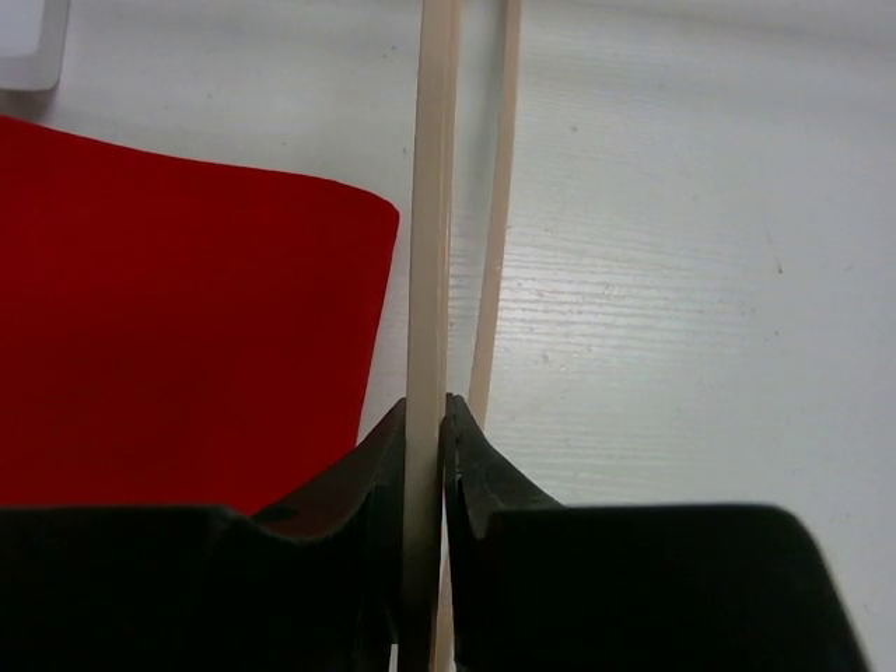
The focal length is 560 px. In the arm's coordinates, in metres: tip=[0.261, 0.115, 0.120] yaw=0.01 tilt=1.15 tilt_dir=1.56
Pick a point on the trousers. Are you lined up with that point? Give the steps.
Trousers: pixel (182, 324)
Going straight down, the gripper lands at: (431, 411)
Offset right in the picture ≈ -0.105 m
Offset up in the picture ≈ 0.048 m
Picture right, in the arm's axes = (cos(yaw), sin(yaw)) = (cos(0.01), sin(0.01)) = (1.000, 0.010)
Picture up, in the arm's axes = (-sin(yaw), cos(yaw)) = (-0.010, 1.000)
Move = offset right × picture right + offset up × picture up = -0.105 × (1.000, 0.010) + 0.048 × (-0.010, 1.000) = (-0.105, 0.047) m
Target = tip + move = (0.261, 0.115) + (-0.105, 0.047) = (0.156, 0.162) m
Length of the move = √((-0.105)² + 0.047²) = 0.115 m
Lined up (within 0.02 m)? 0.115 ≥ 0.02, so no
